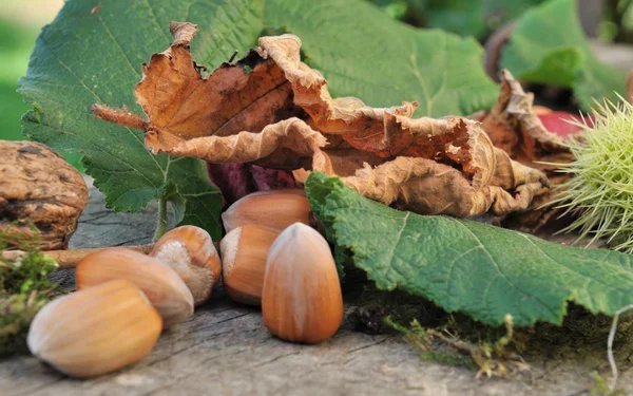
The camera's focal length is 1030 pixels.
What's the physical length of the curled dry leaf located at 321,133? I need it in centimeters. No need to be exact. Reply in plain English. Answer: The length of the curled dry leaf located at 321,133 is about 9 centimeters.
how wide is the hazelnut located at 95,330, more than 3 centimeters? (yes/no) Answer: No.
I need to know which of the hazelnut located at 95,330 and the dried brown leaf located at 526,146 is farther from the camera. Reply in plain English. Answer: Given the hazelnut located at 95,330 and the dried brown leaf located at 526,146, the farther one from the lens is the dried brown leaf.
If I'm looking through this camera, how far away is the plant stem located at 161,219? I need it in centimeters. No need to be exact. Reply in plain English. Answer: Looking through the camera, the plant stem located at 161,219 is about 22 centimeters away.
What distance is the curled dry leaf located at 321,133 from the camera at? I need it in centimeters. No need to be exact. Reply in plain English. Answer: The range from the camera to the curled dry leaf located at 321,133 is 21 centimeters.
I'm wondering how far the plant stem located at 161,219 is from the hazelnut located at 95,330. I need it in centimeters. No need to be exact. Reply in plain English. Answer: In the real scene, the hazelnut located at 95,330 and the plant stem located at 161,219 are separated by 6 centimeters, point to point.
